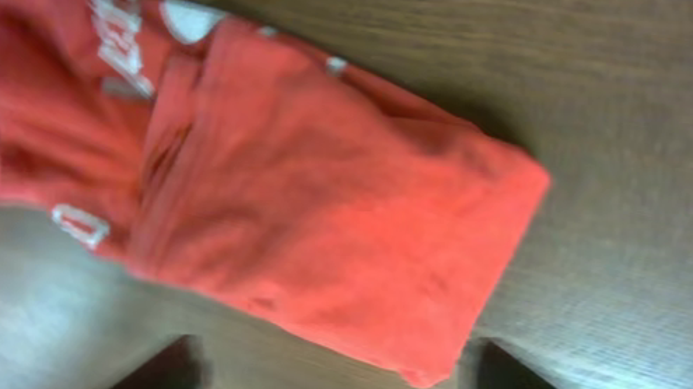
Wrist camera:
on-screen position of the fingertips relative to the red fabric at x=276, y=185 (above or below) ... below
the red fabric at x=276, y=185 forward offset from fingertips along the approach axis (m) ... 0.152
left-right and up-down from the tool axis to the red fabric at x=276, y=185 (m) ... 0.031 to the left, then 0.026 down
